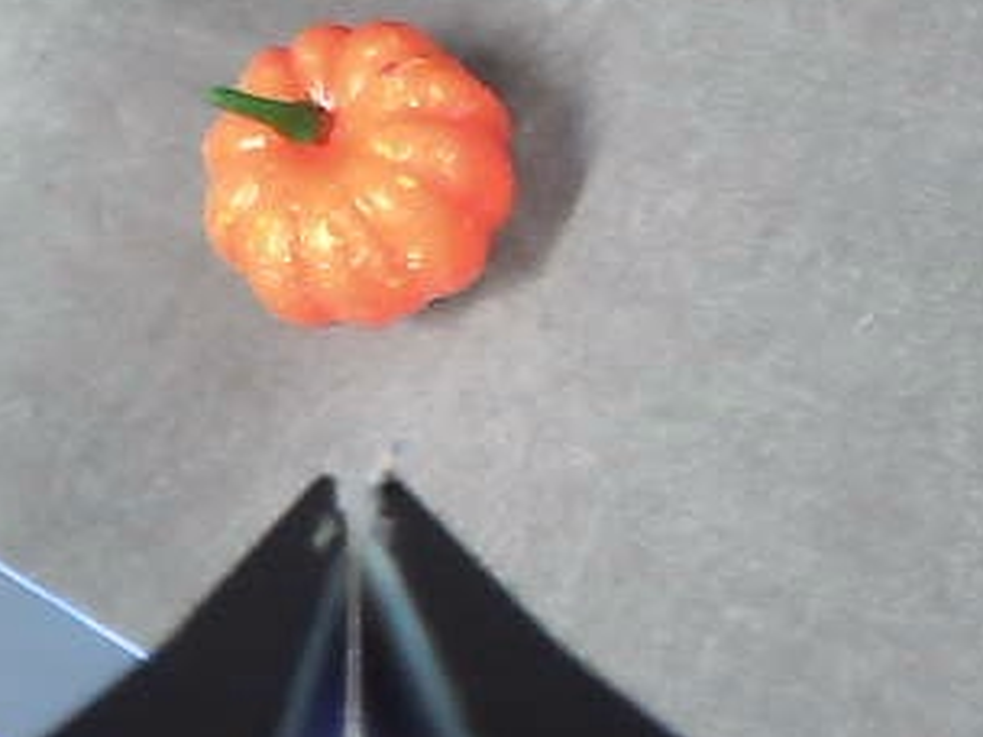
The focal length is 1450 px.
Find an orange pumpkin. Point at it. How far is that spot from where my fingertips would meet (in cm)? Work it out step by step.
Where the fingertips would meet: pixel (354, 512), depth: about 13.4 cm
Orange pumpkin: pixel (363, 179), depth: about 36.3 cm
Ahead = object depth - fingertip depth = 36.3 - 13.4 = 22.9 cm
Right of the fingertips: about 0.2 cm
Down from the fingertips: about -3.9 cm
Straight-line distance = sqrt(ahead^2 + right^2 + down^2) = sqrt(22.9^2 + 0.2^2 + (-3.9)^2) = 23.2 cm
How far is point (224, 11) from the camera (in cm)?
46.3
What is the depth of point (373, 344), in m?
0.404
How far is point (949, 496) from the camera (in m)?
0.333
